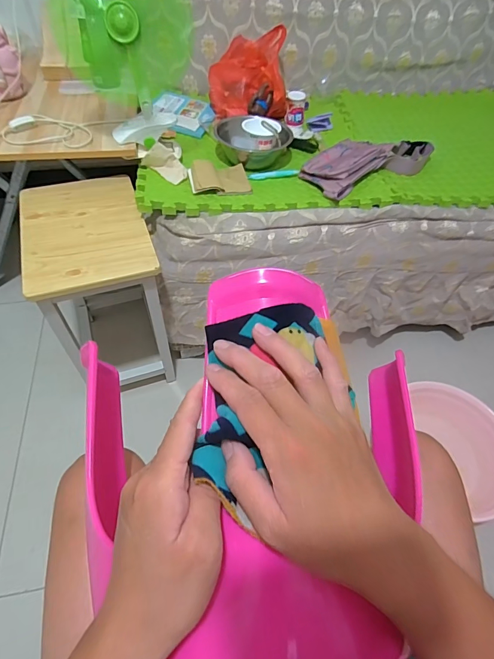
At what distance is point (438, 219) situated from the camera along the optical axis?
0.843 meters

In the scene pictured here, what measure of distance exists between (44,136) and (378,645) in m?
1.020

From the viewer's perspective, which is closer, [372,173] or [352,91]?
[372,173]

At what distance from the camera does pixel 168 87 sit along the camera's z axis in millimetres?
1113

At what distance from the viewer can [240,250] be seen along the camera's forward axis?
30.84 inches

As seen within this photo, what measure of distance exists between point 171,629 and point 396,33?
1.568m

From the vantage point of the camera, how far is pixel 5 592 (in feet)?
2.498

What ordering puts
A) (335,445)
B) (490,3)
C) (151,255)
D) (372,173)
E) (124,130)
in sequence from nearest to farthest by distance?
(335,445)
(151,255)
(124,130)
(372,173)
(490,3)

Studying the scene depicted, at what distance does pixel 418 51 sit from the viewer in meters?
1.217

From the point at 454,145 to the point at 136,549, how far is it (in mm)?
1272

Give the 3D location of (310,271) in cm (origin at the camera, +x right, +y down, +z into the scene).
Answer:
(15.1, -13.8, 87.3)

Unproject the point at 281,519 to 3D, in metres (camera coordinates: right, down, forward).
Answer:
(0.018, 0.100, 0.193)

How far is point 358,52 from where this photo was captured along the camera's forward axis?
45.56 inches

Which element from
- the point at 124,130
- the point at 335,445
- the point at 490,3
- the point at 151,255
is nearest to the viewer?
the point at 335,445

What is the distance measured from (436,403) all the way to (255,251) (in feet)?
2.003

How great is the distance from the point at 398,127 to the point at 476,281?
20.66 inches

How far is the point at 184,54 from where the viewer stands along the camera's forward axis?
3.537ft

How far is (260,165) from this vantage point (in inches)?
34.99

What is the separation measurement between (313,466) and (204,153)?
94.8cm

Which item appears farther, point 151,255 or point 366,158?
point 366,158

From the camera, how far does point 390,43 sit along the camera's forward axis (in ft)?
3.921

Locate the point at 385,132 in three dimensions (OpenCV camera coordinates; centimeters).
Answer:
(41.3, -58.8, 110.1)

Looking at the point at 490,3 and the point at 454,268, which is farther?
the point at 490,3
